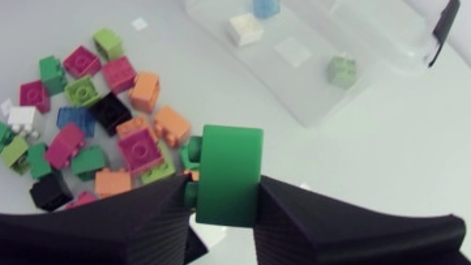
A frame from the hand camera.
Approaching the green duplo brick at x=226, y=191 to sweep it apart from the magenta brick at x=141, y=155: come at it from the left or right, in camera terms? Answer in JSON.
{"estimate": "left"}
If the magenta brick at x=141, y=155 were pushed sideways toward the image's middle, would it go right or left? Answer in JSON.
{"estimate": "right"}
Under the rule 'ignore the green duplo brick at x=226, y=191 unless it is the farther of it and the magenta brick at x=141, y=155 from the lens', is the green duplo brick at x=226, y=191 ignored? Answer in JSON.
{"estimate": "yes"}
